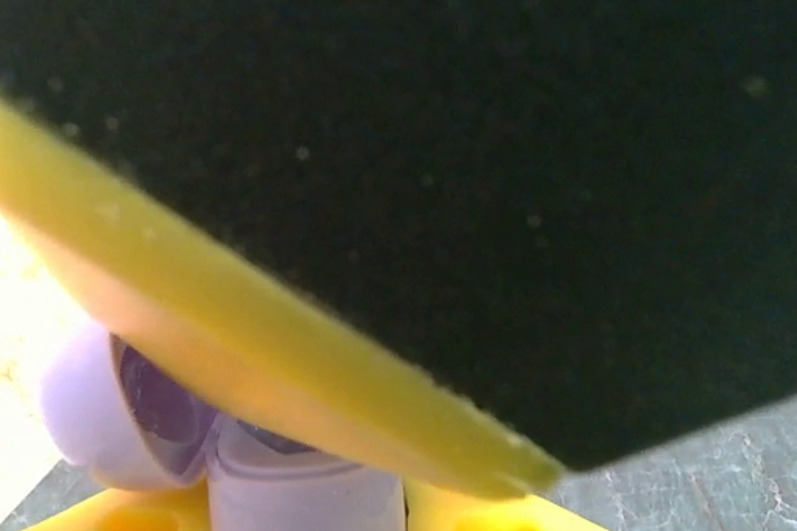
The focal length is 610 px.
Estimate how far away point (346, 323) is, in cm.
3.1
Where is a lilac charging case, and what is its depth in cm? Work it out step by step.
Position in the image: (123, 422)
Endpoints: (50, 368), (199, 478)
Size in the image = √((199 − 50)² + (478 − 368)²) = 185 px
Real size ≈ 2.0 cm
Distance = focal length × real size / size in the image = 610 × 2.0 / 185 = 6.6 cm
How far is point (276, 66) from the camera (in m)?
0.027
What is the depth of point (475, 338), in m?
0.031
